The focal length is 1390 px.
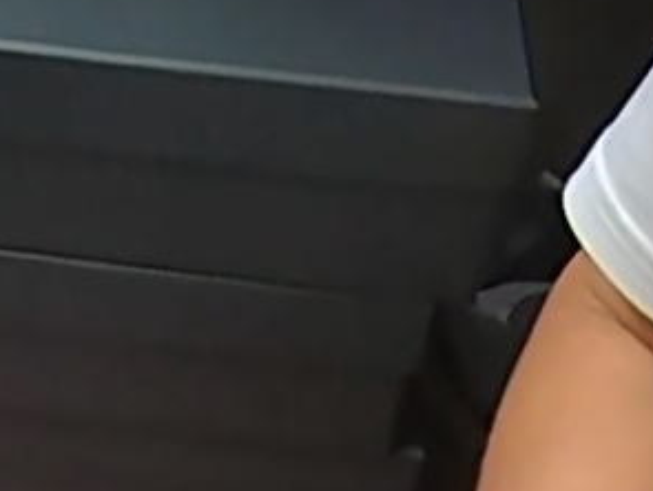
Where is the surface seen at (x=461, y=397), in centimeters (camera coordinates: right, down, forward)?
(5.6, 6.4, 59.3)

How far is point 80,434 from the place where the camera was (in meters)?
0.615

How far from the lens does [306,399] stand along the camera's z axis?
58.8 cm

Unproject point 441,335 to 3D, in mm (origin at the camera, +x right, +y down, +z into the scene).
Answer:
(45, 35, 554)

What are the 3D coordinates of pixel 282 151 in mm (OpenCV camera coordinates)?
(-16, -34, 498)

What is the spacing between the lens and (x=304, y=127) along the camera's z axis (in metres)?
0.491

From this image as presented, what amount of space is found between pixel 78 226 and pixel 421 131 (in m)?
0.136

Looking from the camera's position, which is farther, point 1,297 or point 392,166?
point 1,297

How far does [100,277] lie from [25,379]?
0.251 ft

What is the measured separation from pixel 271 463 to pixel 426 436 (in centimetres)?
7.0

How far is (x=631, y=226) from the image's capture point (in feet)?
1.202

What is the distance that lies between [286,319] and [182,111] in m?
0.108

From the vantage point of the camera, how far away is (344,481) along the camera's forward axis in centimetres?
63.6

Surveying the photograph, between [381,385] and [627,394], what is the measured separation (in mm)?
185

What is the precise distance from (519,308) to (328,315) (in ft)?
0.241

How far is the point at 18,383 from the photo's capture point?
595 mm

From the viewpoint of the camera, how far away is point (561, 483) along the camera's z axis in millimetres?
387

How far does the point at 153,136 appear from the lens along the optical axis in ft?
1.616

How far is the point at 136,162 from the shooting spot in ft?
1.642
